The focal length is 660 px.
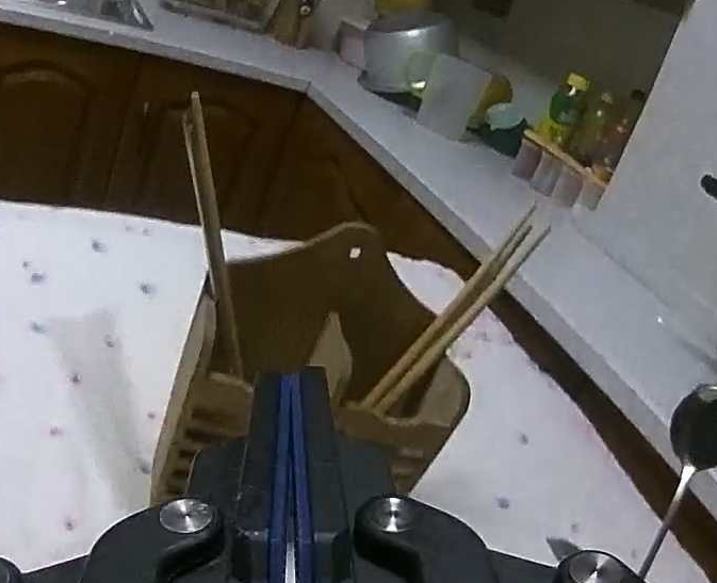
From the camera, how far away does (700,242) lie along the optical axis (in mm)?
916

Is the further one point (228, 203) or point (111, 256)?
point (228, 203)

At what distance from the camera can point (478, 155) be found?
1.330 metres

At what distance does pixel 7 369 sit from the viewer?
0.396 metres

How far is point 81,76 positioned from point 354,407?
1093 mm

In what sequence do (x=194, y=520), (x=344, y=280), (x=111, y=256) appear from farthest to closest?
(x=111, y=256)
(x=344, y=280)
(x=194, y=520)

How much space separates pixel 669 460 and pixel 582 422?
0.341 ft

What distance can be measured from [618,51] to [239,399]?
4.402 feet

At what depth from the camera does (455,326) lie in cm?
38.1

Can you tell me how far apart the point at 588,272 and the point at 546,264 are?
0.099m

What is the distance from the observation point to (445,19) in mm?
1449

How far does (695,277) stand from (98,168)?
1148 mm

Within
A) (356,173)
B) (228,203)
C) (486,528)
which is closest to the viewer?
(486,528)

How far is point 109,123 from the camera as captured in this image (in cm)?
123.7

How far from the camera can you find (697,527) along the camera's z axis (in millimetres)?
550

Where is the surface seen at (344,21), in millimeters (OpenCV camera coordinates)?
(-29, -772, 1786)

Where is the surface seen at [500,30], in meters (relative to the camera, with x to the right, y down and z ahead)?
(0.401, -0.699, 1.671)

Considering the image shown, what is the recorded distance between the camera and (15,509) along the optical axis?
31.3cm

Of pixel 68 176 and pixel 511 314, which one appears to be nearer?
pixel 511 314

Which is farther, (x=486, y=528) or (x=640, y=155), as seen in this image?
(x=640, y=155)

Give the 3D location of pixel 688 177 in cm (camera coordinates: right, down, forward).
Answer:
(53.0, -16.6, 94.3)

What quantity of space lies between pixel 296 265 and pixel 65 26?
1.013 m

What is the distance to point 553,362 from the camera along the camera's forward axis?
75.9cm
